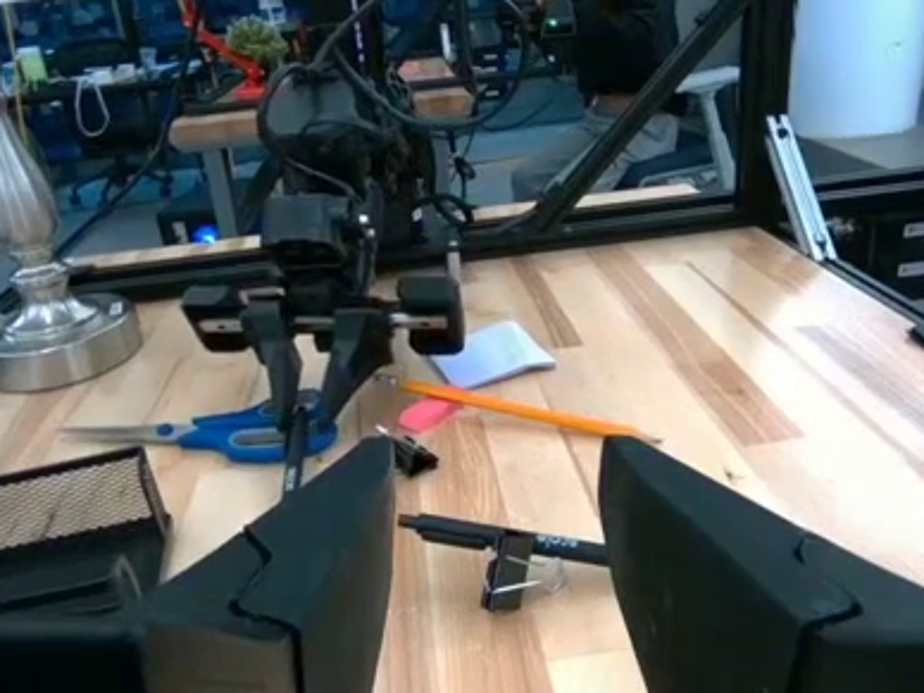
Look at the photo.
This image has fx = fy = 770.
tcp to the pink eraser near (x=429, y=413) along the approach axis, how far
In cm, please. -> approximately 35.6 cm
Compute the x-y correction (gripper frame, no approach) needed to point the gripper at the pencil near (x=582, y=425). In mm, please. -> right by 79 mm, down by 149 mm
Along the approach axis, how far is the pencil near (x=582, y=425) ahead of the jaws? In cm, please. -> approximately 32.1 cm
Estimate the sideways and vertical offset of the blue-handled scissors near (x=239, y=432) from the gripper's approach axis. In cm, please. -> left by 13.0 cm, down by 16.0 cm
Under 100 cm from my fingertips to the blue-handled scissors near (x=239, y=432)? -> yes
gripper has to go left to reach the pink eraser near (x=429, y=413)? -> yes
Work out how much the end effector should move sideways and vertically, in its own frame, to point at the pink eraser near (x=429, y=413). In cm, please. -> left by 1.2 cm, down by 15.7 cm
